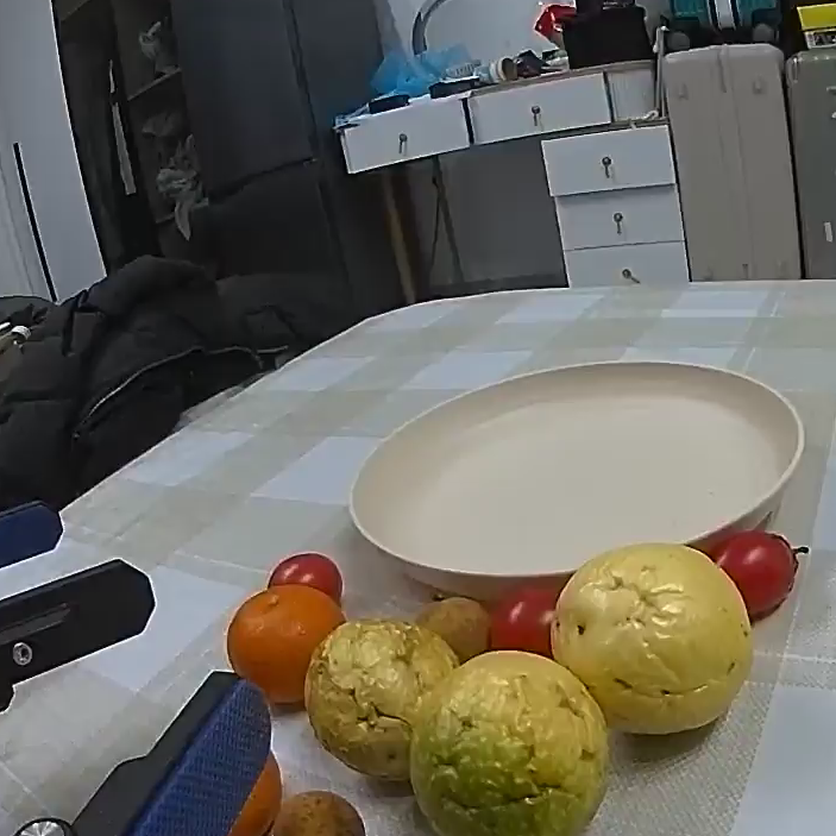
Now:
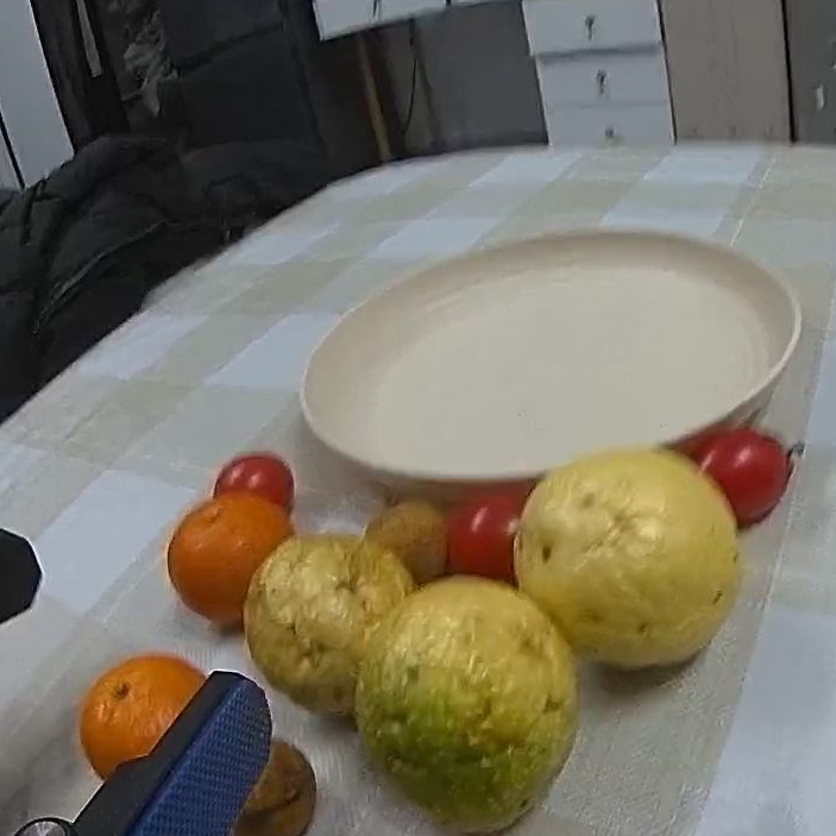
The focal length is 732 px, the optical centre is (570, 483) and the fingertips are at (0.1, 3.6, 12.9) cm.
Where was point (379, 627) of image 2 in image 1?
[431, 695]
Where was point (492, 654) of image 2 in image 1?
[536, 707]
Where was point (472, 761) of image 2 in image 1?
[517, 801]
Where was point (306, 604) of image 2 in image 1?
[366, 673]
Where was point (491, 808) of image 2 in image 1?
out of view
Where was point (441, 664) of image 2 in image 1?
[491, 715]
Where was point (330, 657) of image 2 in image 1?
[385, 720]
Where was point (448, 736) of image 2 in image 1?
[496, 776]
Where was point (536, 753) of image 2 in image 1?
[573, 796]
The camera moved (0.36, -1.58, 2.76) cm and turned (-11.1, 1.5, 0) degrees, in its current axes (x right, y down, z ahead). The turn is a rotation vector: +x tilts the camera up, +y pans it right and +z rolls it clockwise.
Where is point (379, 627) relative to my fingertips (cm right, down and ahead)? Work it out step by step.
In image 1: (431, 695)
Lens distortion: small
Corrected for the turn = (431, 695) rotated by (11.1, -1.5, 0) degrees = (416, 548)
Parallax in y = 548 - 627 = -79 px
Pixels from centre = 548 - 483 = 65 px
Depth = (focal length · move down - pixels from centre · move ahead) / parallax = (732 · (-1.58) - 65 · 2.76) / (-79) = (-1156.56 - 179.4) / (-79) = -1335.96 / (-79) = 16.9 cm
Right of the camera ≈ -4.6 cm
Down from the camera ≈ 3.5 cm
From the fingertips = (right, down, depth) - fingertips = (-4.6, 3.5, 16.9) - (0.1, 3.6, 12.9) = (-4.7, -0.1, 4.0) cm
Would closing now pinch that exact spot? no
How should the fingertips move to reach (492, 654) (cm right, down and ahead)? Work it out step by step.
In image 1: (536, 707)
Lens distortion: small
Corrected for the turn = (536, 707) rotated by (11.1, -1.5, 0) degrees = (518, 559)
Parallax in y = 559 - 654 = -95 px
Pixels from centre = 559 - 483 = 76 px
Depth = (focal length · move down - pixels from centre · move ahead) / parallax = (732 · (-1.58) - 76 · 2.76) / (-95) = (-1156.56 - 209.76) / (-95) = -1366.32 / (-95) = 14.4 cm
Right of the camera ≈ -1.6 cm
Down from the camera ≈ 3.5 cm
From the fingertips = (right, down, depth) - fingertips = (-1.6, 3.5, 14.4) - (0.1, 3.6, 12.9) = (-1.7, -0.1, 1.5) cm
Would closing now pinch that exact spot? maybe
